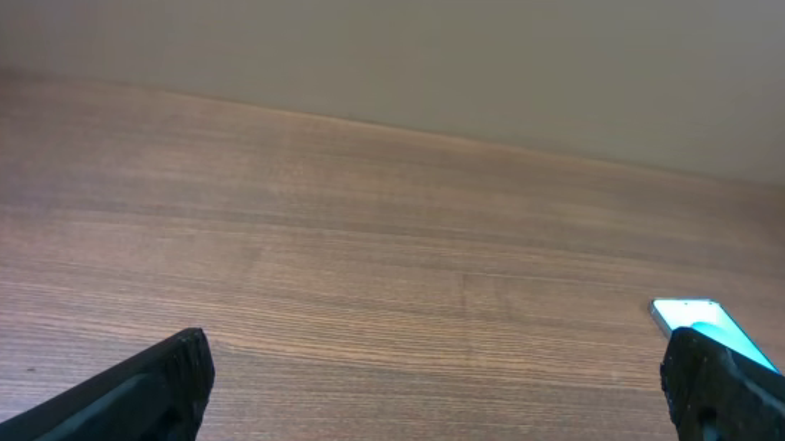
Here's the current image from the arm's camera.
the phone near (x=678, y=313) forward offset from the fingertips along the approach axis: 23cm.
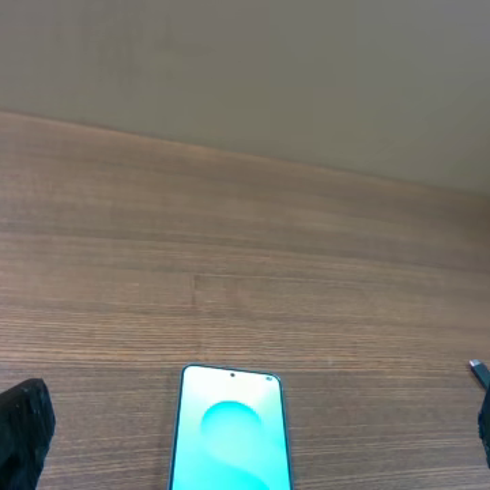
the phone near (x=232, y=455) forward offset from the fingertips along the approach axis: 10cm.
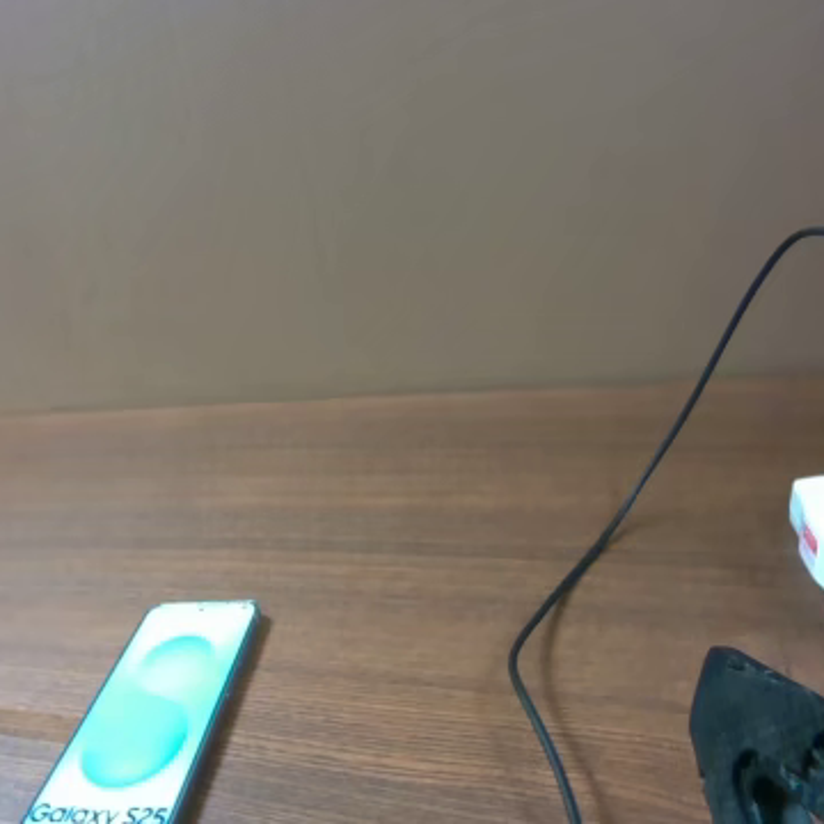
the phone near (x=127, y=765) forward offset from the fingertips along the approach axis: 16cm.
